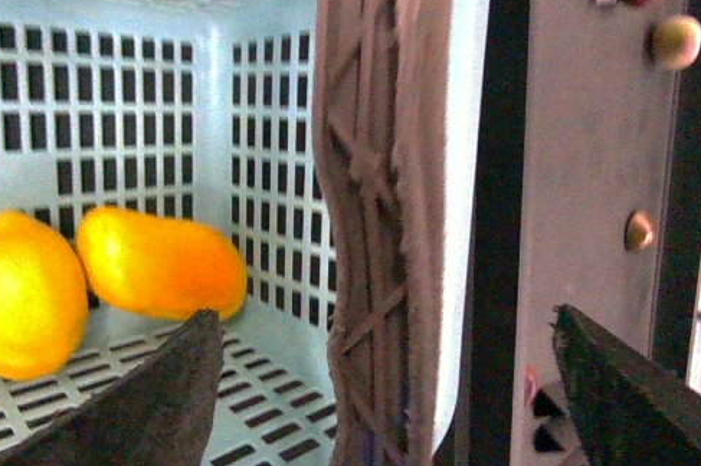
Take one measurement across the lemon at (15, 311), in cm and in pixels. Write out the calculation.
True size ≈ 8.6 cm
Edge pixels: (15, 212), (15, 378)
Size in the image = 378 - 212 = 166 px
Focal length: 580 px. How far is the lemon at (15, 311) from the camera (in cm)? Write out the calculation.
Distance = focal length × true size / size in the image = 580 × 8.6 / 166 = 30.0 cm
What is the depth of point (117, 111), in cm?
34.9
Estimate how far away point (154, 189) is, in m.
0.375
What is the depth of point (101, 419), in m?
0.069
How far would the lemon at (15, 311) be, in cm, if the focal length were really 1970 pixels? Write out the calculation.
Distance = focal length × true size / size in the image = 1970 × 8.6 / 166 = 102.1 cm
